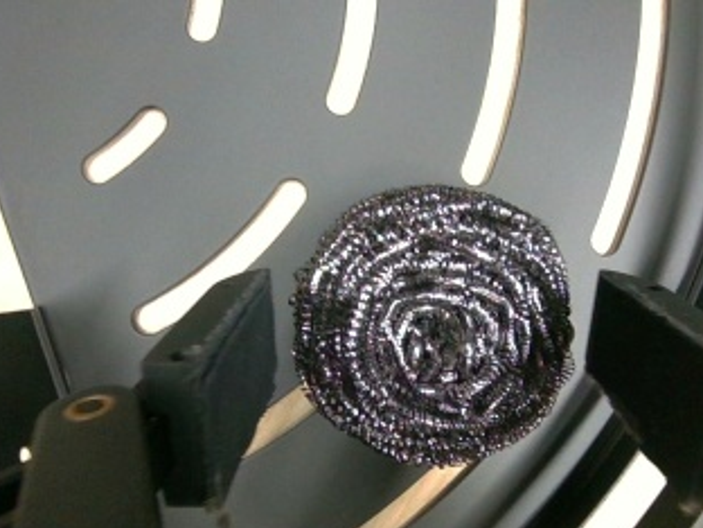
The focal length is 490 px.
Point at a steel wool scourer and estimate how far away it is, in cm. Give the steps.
Location: (431, 339)
Edges: (426, 185), (439, 465)
Size in the image = √((439 - 426)² + (465 - 185)²) = 280 px
True size ≈ 5.7 cm
Depth = focal length · true size / size in the image = 490 · 5.7 / 280 = 10.0 cm
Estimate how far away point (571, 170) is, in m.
0.134
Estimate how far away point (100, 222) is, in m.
0.128
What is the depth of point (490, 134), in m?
0.133
